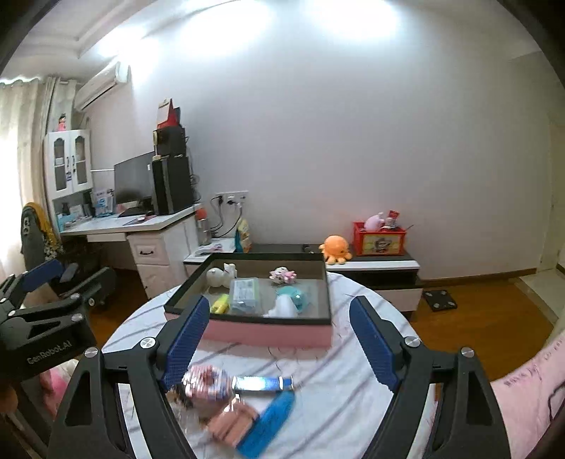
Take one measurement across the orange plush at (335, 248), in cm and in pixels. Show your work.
Real size ≈ 17.7 cm
Edge pixels: (328, 236), (343, 263)
Size in the image = sqrt((343 - 328)^2 + (263 - 236)^2) = 31 px
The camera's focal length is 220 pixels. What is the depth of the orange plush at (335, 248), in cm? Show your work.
Depth = focal length * real size / size in the image = 220 * 17.7 / 31 = 125.6 cm
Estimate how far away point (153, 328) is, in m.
0.342
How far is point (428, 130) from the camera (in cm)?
113.1
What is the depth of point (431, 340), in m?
0.983
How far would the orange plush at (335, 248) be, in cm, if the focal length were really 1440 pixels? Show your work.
Depth = focal length * real size / size in the image = 1440 * 17.7 / 31 = 822.2 cm
